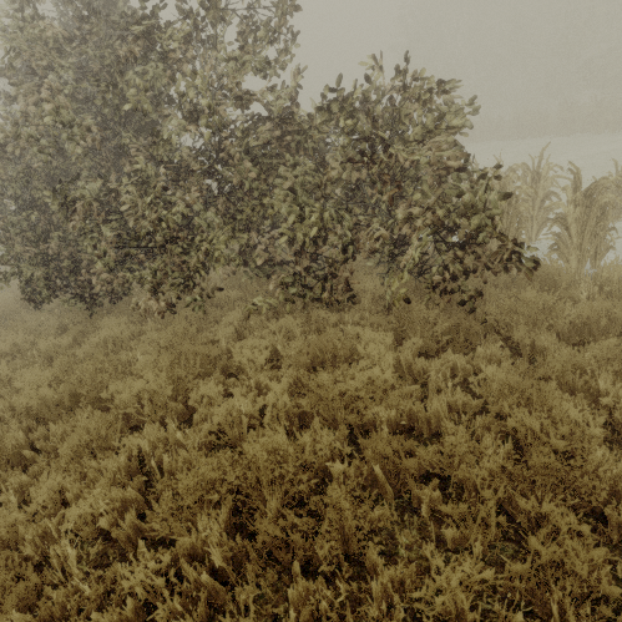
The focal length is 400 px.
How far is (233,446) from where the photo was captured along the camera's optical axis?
441 centimetres

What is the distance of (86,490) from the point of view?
3804 mm

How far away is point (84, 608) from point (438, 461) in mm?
3039

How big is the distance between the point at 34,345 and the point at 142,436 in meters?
4.97

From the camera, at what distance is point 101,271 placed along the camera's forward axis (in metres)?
6.70

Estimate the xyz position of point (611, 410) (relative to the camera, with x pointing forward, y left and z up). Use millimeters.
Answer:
(3931, -2755, -925)

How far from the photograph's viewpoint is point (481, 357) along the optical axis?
16.1 feet

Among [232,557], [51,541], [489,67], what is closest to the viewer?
[232,557]

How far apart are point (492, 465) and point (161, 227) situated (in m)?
4.99

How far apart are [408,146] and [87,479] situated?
551 centimetres

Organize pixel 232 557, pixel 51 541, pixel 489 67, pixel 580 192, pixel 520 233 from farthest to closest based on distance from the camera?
pixel 489 67
pixel 520 233
pixel 580 192
pixel 51 541
pixel 232 557

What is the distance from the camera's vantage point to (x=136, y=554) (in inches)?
131

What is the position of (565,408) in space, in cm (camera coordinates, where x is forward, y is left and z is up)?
(352, -210, -81)

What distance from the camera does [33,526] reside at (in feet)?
11.2

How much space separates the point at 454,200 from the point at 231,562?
960cm

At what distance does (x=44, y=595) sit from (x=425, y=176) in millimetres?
6180

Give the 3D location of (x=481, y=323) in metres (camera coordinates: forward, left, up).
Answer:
(5.51, -2.24, -0.17)

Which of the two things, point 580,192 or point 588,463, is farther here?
point 580,192

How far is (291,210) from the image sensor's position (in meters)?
5.80

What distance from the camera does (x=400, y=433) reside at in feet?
13.8

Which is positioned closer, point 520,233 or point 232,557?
point 232,557

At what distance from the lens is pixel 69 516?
3.43 m

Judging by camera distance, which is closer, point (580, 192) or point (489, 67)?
point (580, 192)
